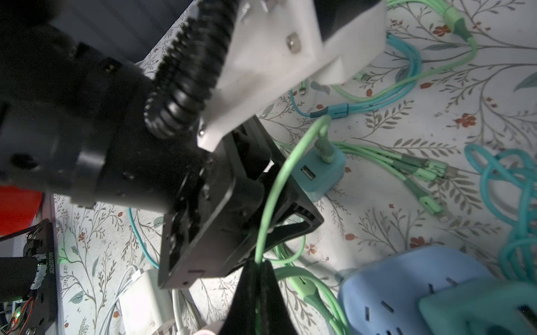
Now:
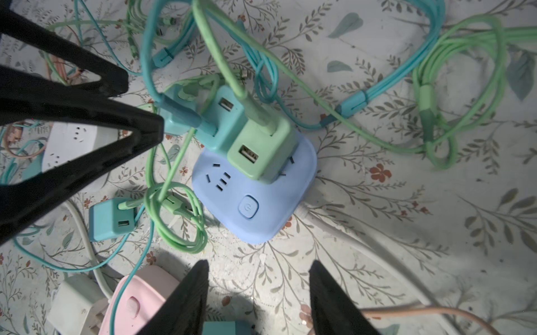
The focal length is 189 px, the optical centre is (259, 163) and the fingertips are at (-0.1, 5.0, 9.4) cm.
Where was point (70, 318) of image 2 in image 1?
[137, 321]
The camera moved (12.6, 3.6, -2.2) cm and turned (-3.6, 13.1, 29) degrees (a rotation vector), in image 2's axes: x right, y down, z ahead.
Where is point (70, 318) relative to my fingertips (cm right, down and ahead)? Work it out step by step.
Same point in image 1: (137, 321)
Lens distortion: small
With the camera's turn undone = (137, 321) rotated by (3.6, -13.1, -29) degrees = (181, 372)
Disparity in x = 181 − 70 = 111 px
Pixels from centre = 181 − 259 = -78 px
Depth = (focal length × move right − pixels from centre × move ahead) / disparity = (189 × 12.6 − (-78) × (-2.2)) / 111 = (2381.4 − 171.6) / 111 = 2209.8 / 111 = 19.9 cm
Right of the camera ≈ -20.0 cm
Down from the camera ≈ 15.6 cm
Offset = (right, down, depth) − fingertips = (-20.0, 15.6, 19.9) − (-0.1, 5.0, 9.4) = (-19.9, 10.6, 10.5) cm
Between the fingers? no
